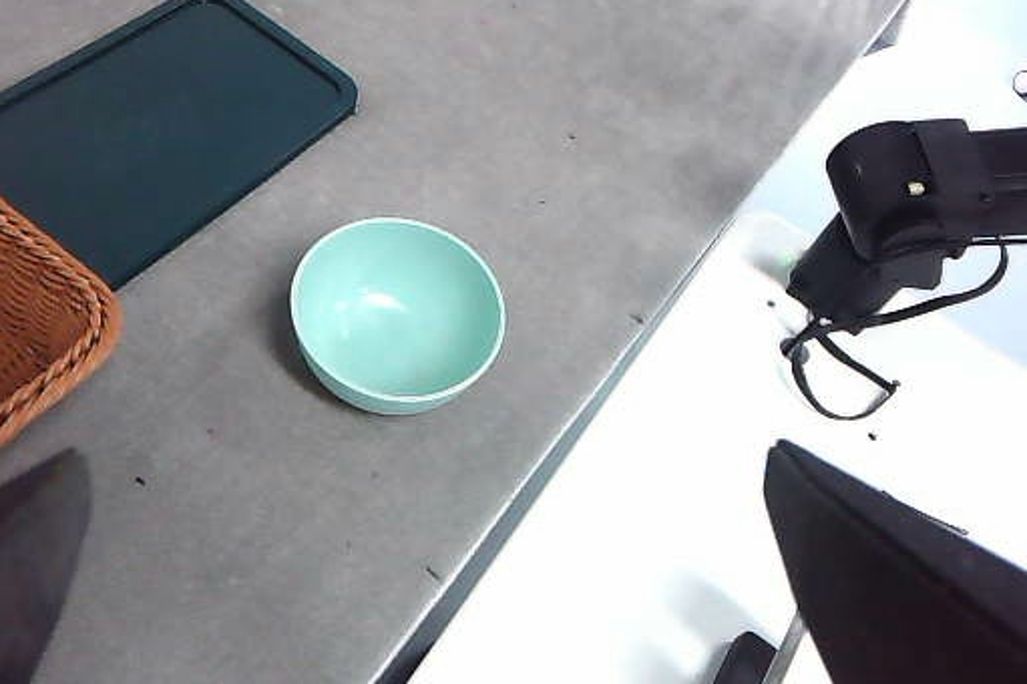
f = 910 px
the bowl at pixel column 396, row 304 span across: 12.2 cm
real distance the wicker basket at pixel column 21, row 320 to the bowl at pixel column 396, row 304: 21.1 cm
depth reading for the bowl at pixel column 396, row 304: 56.1 cm
